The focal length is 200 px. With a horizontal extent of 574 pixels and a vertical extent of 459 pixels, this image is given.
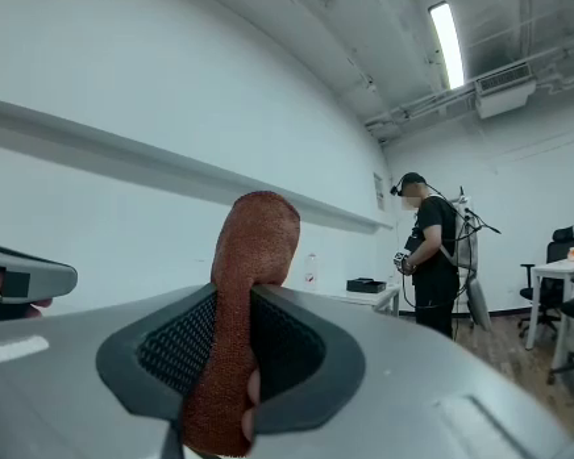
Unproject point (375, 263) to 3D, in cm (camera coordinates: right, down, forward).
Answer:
(119.7, 47.7, 271.3)

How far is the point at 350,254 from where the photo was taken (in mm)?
2192

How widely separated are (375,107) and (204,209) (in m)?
2.81

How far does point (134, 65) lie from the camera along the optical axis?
0.58 meters

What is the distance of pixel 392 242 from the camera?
3.18 m

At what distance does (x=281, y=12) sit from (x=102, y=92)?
5.764 feet

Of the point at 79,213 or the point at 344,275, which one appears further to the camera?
the point at 344,275

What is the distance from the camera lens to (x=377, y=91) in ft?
6.77

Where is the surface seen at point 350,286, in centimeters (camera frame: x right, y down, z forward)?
(49.1, 43.6, 155.5)

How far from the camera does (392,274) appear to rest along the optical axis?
3.10 m

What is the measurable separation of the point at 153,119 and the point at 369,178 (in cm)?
252.9

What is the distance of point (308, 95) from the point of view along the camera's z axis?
5.669 ft

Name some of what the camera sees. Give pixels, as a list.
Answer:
- cloth [234, 320]

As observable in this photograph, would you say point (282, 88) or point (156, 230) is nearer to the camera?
point (156, 230)

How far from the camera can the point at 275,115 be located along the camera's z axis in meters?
1.31

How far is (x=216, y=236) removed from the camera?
3.489ft

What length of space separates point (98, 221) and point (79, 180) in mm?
201

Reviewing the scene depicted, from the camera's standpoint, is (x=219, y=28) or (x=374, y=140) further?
(x=374, y=140)
